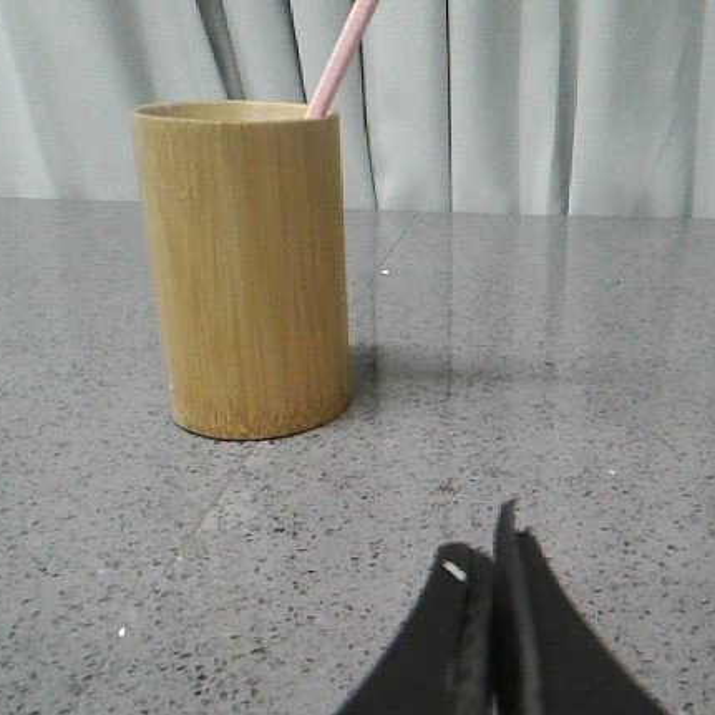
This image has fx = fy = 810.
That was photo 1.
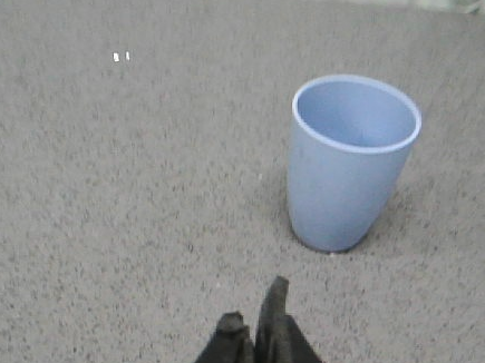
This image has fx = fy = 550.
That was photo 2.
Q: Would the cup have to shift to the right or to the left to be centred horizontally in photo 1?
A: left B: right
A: B: right
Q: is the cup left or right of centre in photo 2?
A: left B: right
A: B: right
